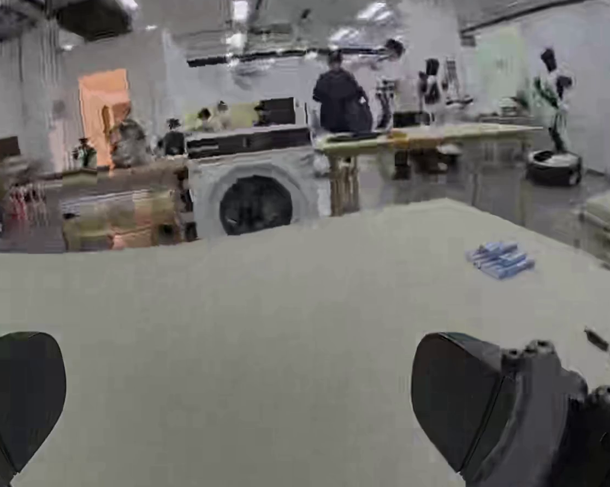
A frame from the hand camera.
Looking at the surface at (96, 96) and the surface at (300, 235), the camera sits closer to the surface at (300, 235).
The camera is separated from the surface at (402, 308) by 54.8 centimetres.
By my estimate, the surface at (98, 400) is 33.8 centimetres from the camera.
